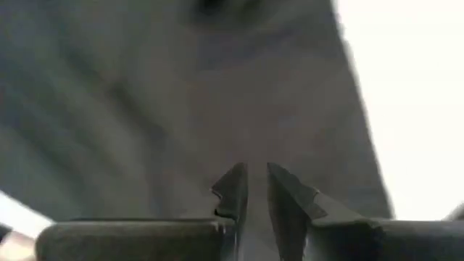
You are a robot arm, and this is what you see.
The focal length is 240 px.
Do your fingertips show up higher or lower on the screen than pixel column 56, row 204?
Higher.
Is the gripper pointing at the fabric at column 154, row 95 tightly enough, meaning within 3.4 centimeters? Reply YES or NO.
NO.
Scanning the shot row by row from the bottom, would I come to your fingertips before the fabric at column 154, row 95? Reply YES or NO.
YES.
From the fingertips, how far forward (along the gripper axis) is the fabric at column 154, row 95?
6.7 centimeters.
